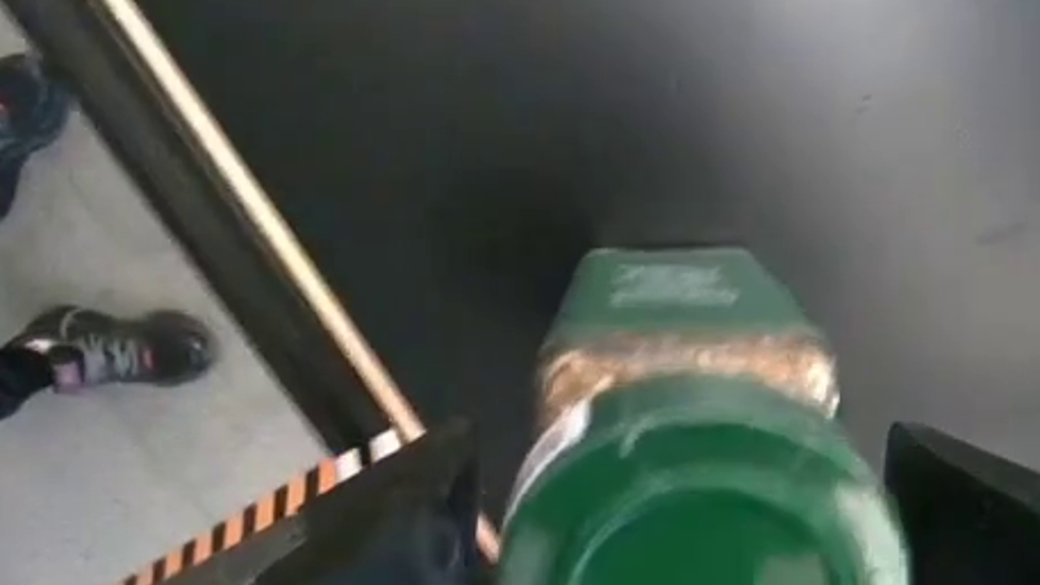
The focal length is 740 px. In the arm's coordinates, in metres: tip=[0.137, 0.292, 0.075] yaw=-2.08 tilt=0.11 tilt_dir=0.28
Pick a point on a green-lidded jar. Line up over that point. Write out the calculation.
Green-lidded jar: at (699, 572)
Going straight down, the gripper lands at: (688, 450)
Error right in the image ≈ 0.000 m
Error up in the image ≈ 0.000 m
Image right, in the arm's axes = (cos(yaw), sin(yaw)) = (cos(-2.08), sin(-2.08)) = (-0.487, -0.873)
Image up, in the arm's axes = (-sin(yaw), cos(yaw)) = (0.873, -0.487)
Move = error right × image right + error up × image up = 0.000 × (-0.487, -0.873) + 0.000 × (0.873, -0.487) = (0.000, 0.000) m
Goal = tip + move = (0.137, 0.292) + (0.000, 0.000) = (0.137, 0.292) m
Length of the move = √(0.000² + 0.000²) = 0.000 m
Already lined up (within 0.02 m)? 0.000 < 0.02, so yes
